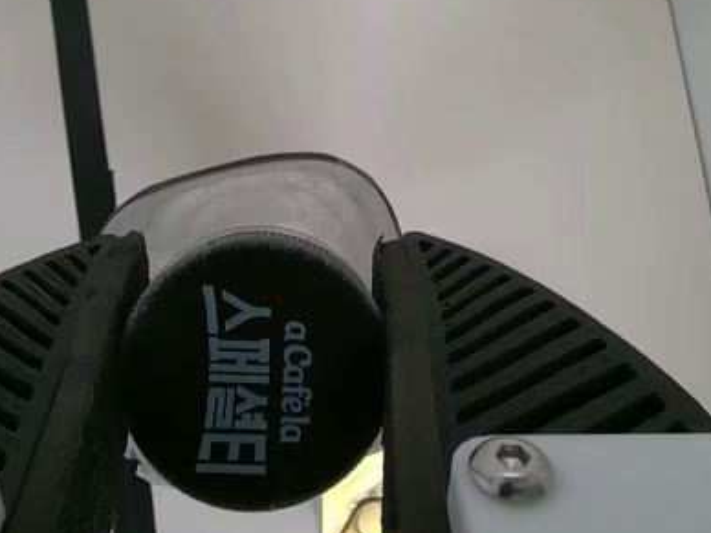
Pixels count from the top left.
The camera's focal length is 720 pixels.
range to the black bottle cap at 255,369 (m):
0.100
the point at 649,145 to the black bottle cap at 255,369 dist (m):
0.337
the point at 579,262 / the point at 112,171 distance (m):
0.238
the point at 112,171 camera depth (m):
0.344
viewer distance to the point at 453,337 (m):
0.094
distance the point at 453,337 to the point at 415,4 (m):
0.309
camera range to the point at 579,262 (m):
0.374
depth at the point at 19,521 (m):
0.066
